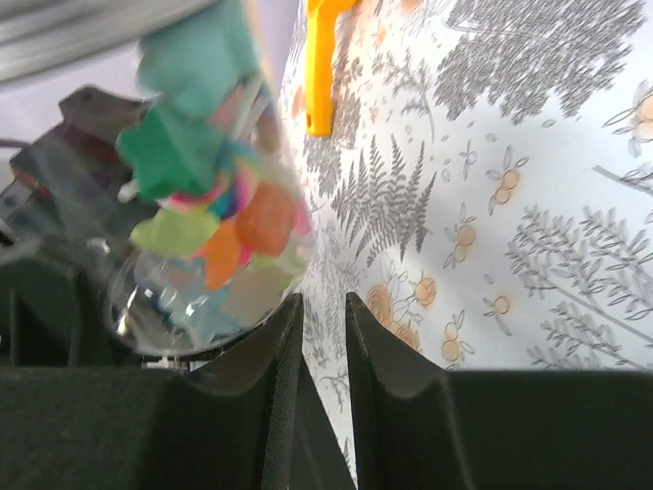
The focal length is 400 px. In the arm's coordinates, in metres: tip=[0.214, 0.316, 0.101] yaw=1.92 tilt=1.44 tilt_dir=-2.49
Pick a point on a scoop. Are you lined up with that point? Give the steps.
Scoop: pixel (318, 61)
Where the gripper would land if it went straight down: (502, 319)
Offset right in the image ≈ -0.134 m
Offset up in the image ≈ 0.268 m
Image right, in the arm's axes = (cos(yaw), sin(yaw)) = (cos(1.92), sin(1.92)) = (-0.342, 0.940)
Image up, in the arm's axes = (-sin(yaw), cos(yaw)) = (-0.940, -0.342)
Move = offset right · image right + offset up · image up = -0.134 · (-0.342, 0.940) + 0.268 · (-0.940, -0.342) = (-0.206, -0.218) m
New position = tip + move = (0.214, 0.316) + (-0.206, -0.218) = (0.008, 0.098) m
Length of the move = √((-0.206)² + (-0.218)²) = 0.300 m
Lined up (within 0.02 m)? 0.300 ≥ 0.02, so no
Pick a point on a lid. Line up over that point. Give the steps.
Lid: pixel (71, 28)
Where the gripper would land if it went straight down: (502, 319)
Offset right in the image ≈ 0.068 m, ignoring height (the point only appears left of the landing spot because of the viewpoint)
Offset up in the image ≈ 0.028 m
Image right, in the arm's axes = (cos(yaw), sin(yaw)) = (cos(1.92), sin(1.92)) = (-0.342, 0.940)
Image up, in the arm's axes = (-sin(yaw), cos(yaw)) = (-0.940, -0.342)
Move = offset right · image right + offset up · image up = 0.068 · (-0.342, 0.940) + 0.028 · (-0.940, -0.342) = (-0.050, 0.054) m
New position = tip + move = (0.214, 0.316) + (-0.050, 0.054) = (0.164, 0.370) m
Length of the move = √((-0.050)² + 0.054²) = 0.074 m
Lined up before the move (within 0.02 m)? 0.074 ≥ 0.02, so no
